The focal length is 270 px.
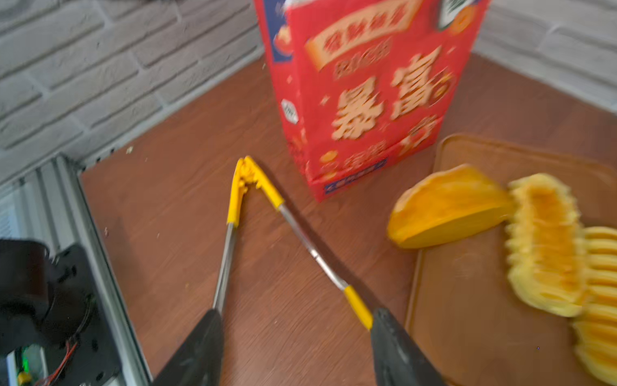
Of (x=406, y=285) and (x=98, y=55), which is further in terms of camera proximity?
(x=98, y=55)

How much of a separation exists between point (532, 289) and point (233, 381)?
0.329 metres

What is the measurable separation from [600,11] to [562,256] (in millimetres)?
346

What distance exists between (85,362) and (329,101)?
39.4 centimetres

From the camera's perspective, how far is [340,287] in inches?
13.67

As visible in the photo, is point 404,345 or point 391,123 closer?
point 404,345

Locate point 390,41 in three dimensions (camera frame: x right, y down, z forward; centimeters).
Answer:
(7.2, -12.5, 23.4)

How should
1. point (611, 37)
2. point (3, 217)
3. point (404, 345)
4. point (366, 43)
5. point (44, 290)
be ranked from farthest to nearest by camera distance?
point (3, 217) → point (611, 37) → point (44, 290) → point (366, 43) → point (404, 345)

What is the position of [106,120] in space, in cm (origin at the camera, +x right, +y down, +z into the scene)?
(-42.6, -14.4, 55.0)

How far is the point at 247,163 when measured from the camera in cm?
43.0

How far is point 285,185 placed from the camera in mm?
424

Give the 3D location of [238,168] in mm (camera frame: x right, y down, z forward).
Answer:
(-112, -38, 427)

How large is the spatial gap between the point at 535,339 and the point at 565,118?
32.9cm

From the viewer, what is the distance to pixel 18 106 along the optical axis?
436mm

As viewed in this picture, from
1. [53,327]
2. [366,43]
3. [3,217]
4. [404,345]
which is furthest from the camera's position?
[3,217]

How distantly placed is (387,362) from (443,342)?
11.01 inches

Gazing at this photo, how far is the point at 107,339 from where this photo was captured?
13.26 inches

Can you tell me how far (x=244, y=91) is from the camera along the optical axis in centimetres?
53.0

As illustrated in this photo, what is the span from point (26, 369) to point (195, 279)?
210mm

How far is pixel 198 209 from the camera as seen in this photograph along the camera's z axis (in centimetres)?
42.0

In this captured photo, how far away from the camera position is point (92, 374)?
1.052 feet

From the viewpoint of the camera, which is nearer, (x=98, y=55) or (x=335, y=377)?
(x=335, y=377)

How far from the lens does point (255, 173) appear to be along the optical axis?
420mm
